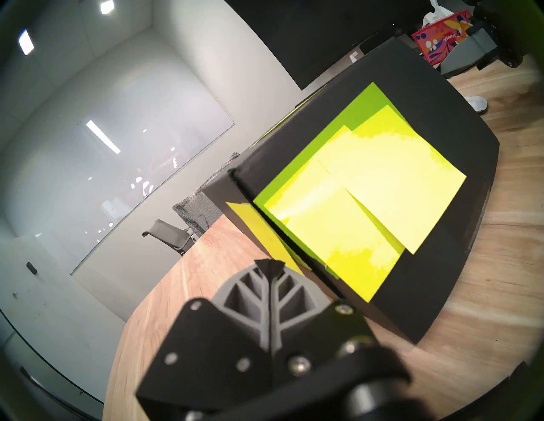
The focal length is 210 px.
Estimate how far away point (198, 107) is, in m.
2.56
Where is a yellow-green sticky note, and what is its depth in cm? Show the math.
Location: (401, 178)
Opposite edges: (352, 131), (440, 216)
Apparent size = sqrt((440 - 352)^2 + (216 - 131)^2) = 122 px
Real size: about 7.5 cm
Distance from the camera = focal length * real size / apparent size = 210 * 7.5 / 122 = 12.9 cm
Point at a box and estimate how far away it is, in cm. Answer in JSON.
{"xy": [416, 288], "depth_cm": 11.2}
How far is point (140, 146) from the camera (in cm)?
229.0
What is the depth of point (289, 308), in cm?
8.4
